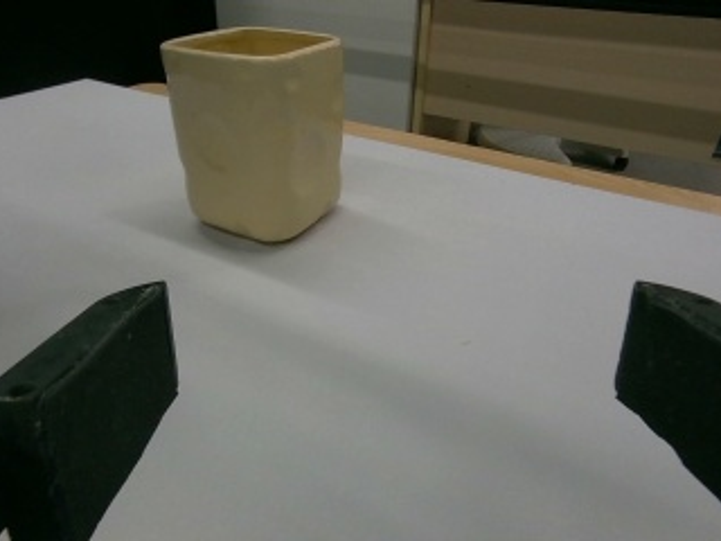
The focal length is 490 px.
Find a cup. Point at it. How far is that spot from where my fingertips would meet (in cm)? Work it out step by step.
Where the fingertips would meet: at (391, 298), depth ≈ 11.2 cm
Cup: at (255, 77), depth ≈ 24.2 cm
Forward = object depth − fingertip depth = 24.2 − 11.2 = 13.0 cm
Right of the fingertips ≈ -5.7 cm
Down from the fingertips ≈ -10.2 cm
Straight-line distance = √(forward² + right² + down²) = √(13.0² + (-5.7)² + (-10.2)²) = 17.5 cm
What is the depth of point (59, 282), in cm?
27.0
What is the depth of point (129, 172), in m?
0.40
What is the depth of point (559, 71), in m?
1.28
